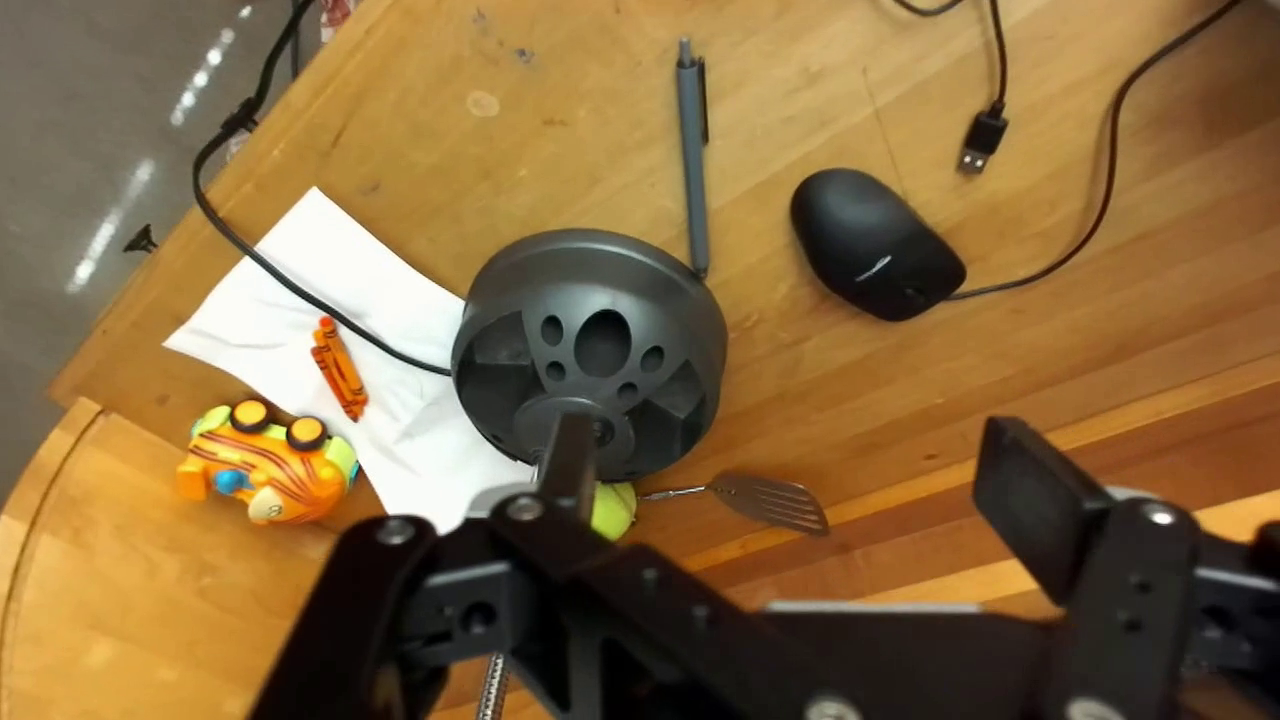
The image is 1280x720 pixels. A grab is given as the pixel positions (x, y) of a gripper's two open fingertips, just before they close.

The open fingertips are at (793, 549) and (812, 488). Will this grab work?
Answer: No

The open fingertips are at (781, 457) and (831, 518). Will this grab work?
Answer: Yes

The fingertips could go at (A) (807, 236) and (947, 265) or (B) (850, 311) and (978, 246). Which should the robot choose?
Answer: B

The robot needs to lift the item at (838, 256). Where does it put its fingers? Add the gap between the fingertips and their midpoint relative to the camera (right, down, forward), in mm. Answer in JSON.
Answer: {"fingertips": [[818, 289], [931, 194]], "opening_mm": 82, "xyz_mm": [124, -65, 402]}

